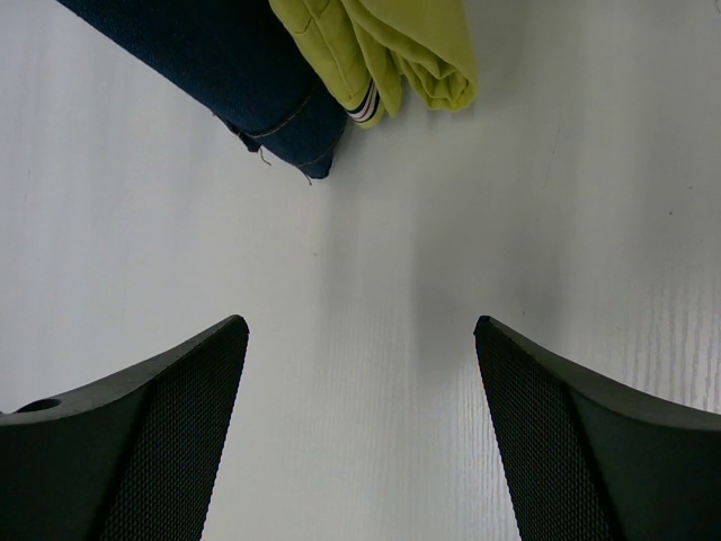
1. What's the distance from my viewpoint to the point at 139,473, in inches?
3.2 in
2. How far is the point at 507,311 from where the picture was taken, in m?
0.236 m
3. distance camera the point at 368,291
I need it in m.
0.272 m
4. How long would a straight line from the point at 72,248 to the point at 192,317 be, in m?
0.171 m
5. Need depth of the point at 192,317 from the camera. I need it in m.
0.336 m
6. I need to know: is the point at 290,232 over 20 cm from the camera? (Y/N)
Y
